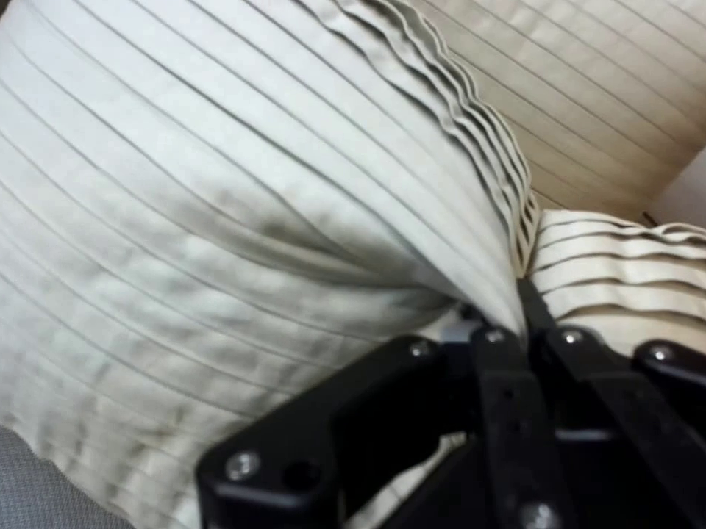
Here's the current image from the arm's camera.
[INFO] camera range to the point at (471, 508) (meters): 0.078
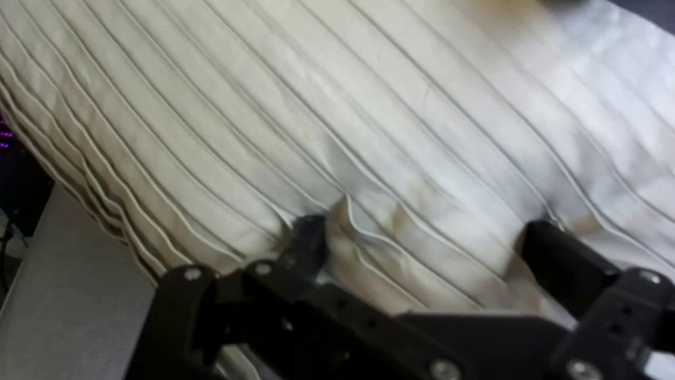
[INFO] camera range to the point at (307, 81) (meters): 0.159
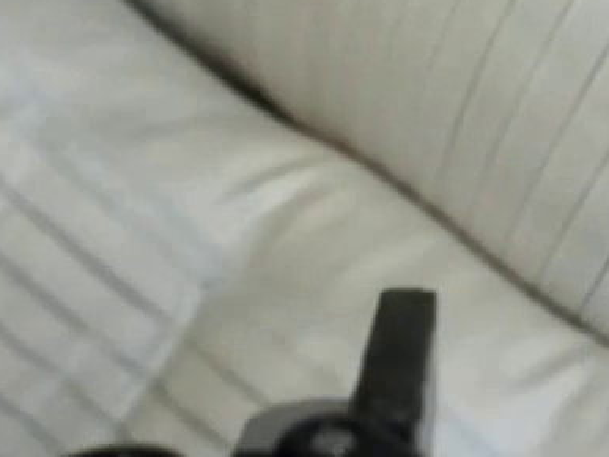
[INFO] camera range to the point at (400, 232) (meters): 0.299
